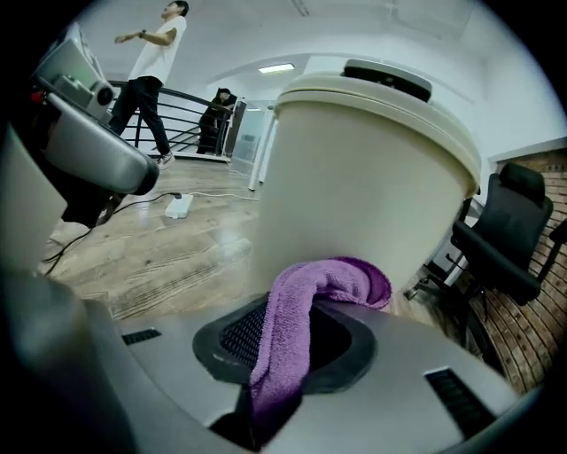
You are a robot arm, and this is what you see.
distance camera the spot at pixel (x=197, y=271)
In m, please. The distance between the lens and the spot at pixel (x=197, y=271) is 0.317 metres.
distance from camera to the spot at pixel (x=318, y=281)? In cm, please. The distance between the lens and the spot at pixel (x=318, y=281) is 8.5 centimetres.
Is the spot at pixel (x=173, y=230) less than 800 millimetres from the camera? yes
